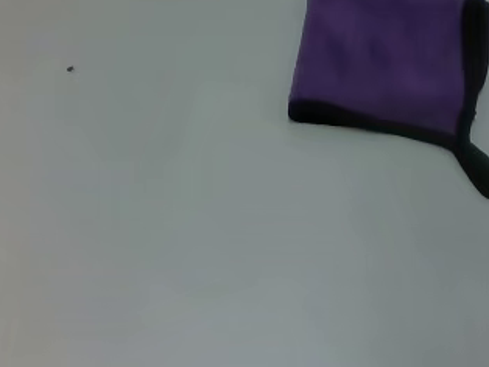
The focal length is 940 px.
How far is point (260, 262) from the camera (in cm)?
51.7
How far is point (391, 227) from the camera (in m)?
0.53
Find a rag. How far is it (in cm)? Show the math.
Position in the image: (383, 56)
Endpoints: (297, 62), (479, 95)
Size in the image = √((479 − 297)² + (95 − 62)²) = 185 px
Physical size ≈ 11.2 cm
Depth = focal length × physical size / size in the image = 940 × 11.2 / 185 = 56.9 cm
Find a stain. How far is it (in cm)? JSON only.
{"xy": [70, 69], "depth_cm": 59.1}
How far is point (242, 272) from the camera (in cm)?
51.3
